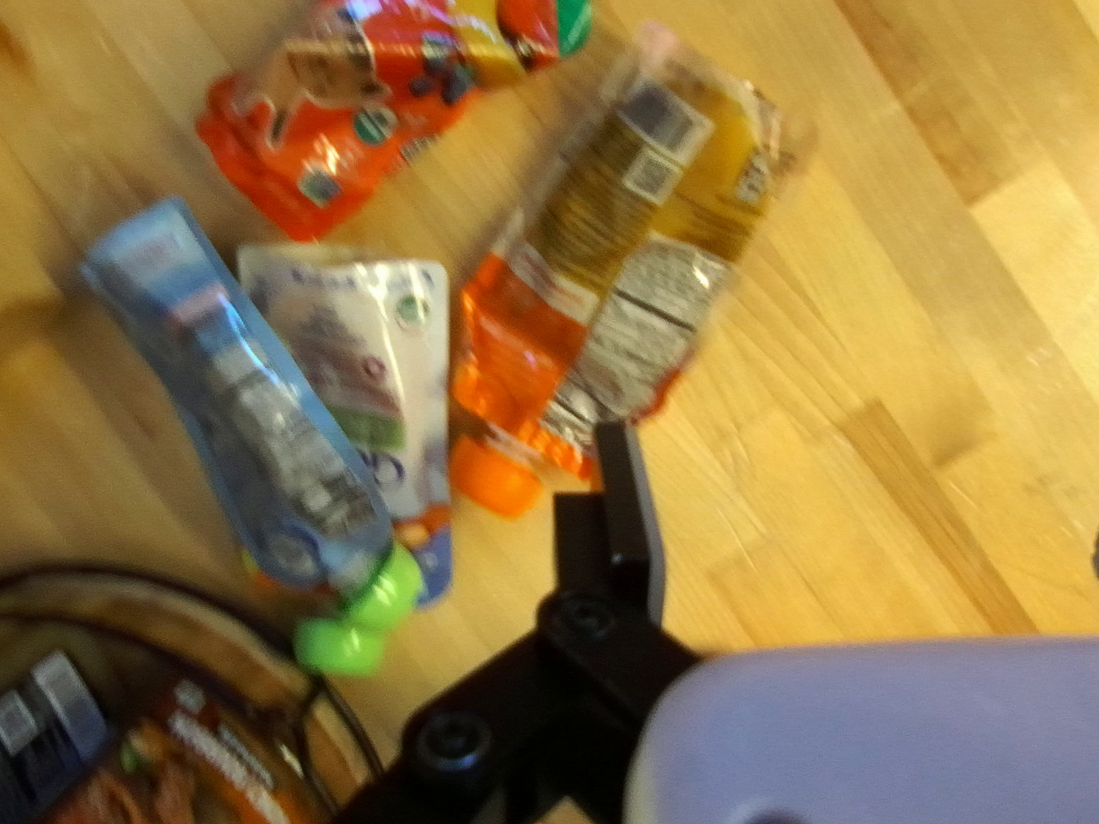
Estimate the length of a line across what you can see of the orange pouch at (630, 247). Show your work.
Actual span ≈ 15.4 cm
Opposite edges: (462, 490), (745, 83)
Span in the image = √((745 - 462)² + (490 - 83)²) = 496 px
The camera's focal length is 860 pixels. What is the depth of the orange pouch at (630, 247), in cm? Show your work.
Depth = focal length · actual span / span in the image = 860 · 15.4 / 496 = 26.7 cm
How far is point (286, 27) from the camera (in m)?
0.286
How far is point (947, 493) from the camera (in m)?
0.295
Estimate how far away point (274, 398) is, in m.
0.262
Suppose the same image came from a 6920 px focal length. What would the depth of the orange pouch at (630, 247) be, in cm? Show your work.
Depth = focal length · actual span / span in the image = 6920 · 15.4 / 496 = 214.9 cm
